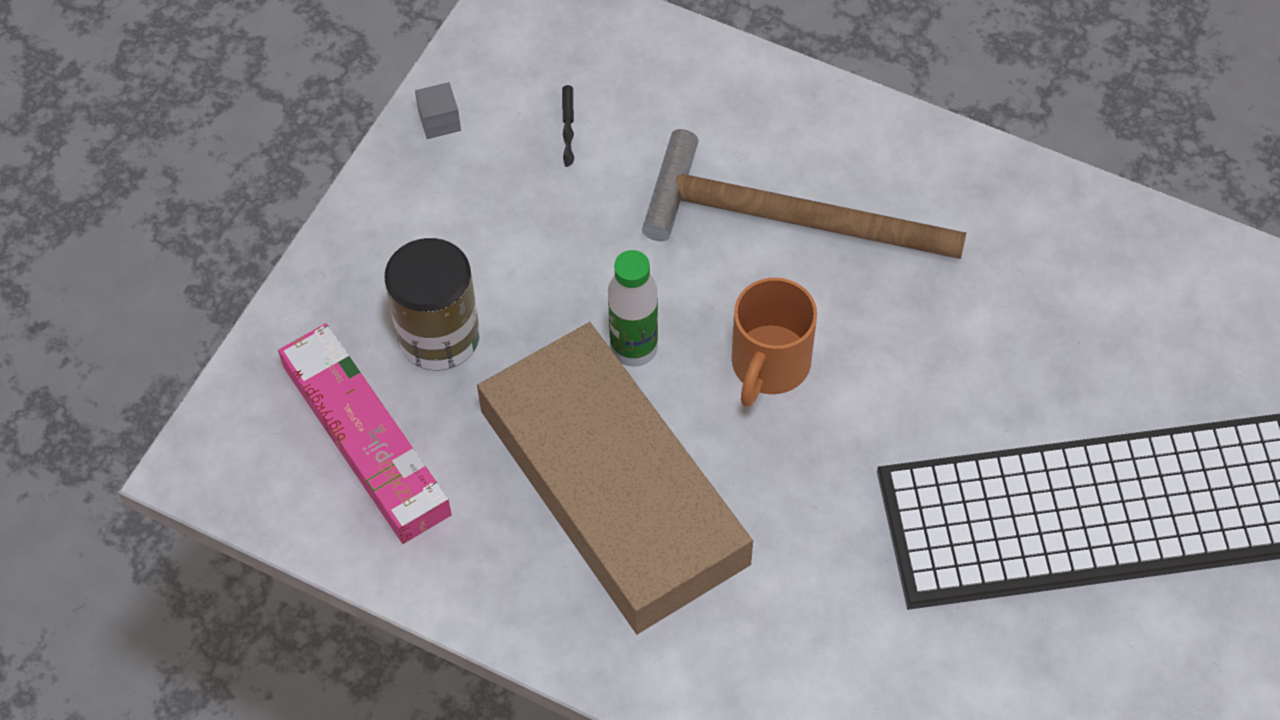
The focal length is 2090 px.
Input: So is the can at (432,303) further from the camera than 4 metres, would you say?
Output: no
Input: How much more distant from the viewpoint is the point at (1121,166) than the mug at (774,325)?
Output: 0.90 metres
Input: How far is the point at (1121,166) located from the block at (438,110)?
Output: 1.16 metres
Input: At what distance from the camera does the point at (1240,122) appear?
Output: 2.80 metres
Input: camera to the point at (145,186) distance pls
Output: 2.77 metres
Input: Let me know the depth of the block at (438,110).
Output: 1.96 metres
